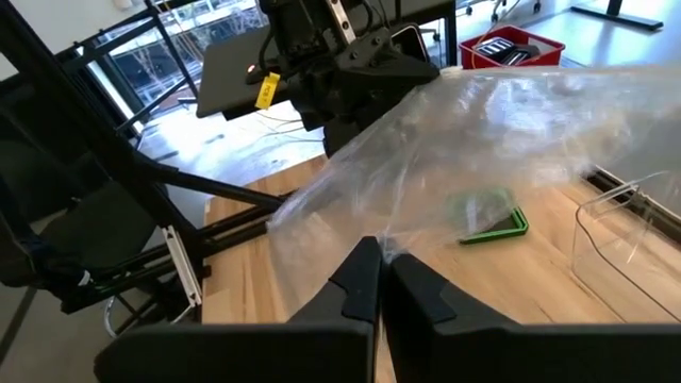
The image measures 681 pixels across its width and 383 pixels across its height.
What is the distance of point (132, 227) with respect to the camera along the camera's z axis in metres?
1.09

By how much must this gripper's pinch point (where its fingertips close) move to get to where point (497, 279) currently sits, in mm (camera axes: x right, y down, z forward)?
(216, 112, 407)

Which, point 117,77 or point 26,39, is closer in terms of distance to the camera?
point 26,39

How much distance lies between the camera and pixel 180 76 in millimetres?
2992

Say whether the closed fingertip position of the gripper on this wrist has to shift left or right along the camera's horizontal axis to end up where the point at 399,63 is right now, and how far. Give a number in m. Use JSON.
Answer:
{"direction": "right", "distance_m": 0.027}

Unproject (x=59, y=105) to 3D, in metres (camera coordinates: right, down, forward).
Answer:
(-0.378, -0.114, 0.446)

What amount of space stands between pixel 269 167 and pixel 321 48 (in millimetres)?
2025

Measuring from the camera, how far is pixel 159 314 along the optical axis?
1.42 m

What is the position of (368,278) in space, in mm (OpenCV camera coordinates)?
(5, 19, 77)

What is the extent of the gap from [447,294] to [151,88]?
11.445ft

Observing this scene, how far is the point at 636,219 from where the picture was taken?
53.1cm

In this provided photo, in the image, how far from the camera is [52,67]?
1.386 feet

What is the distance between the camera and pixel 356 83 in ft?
0.83

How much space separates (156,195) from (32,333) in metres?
1.77

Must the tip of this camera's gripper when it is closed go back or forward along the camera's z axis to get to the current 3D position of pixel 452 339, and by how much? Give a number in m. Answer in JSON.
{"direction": "back", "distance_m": 0.059}

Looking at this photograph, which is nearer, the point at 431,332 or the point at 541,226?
the point at 431,332

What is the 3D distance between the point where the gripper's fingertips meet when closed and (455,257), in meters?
0.49

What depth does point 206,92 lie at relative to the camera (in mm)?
978

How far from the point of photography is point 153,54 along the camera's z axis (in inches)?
111.52

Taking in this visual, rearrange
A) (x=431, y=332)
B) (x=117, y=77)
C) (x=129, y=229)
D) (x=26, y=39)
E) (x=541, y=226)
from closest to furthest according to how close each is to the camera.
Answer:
(x=431, y=332) < (x=26, y=39) < (x=541, y=226) < (x=129, y=229) < (x=117, y=77)

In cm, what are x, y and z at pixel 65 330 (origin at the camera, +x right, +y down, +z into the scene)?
(-135.4, 66.0, 163.3)

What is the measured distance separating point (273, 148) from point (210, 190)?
1.83 meters

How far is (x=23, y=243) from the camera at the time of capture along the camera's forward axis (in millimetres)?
580

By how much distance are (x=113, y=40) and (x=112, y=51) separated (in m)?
0.30

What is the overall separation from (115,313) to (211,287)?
4.000 ft

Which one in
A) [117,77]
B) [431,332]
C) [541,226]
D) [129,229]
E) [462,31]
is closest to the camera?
[431,332]

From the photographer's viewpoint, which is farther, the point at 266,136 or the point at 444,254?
the point at 266,136
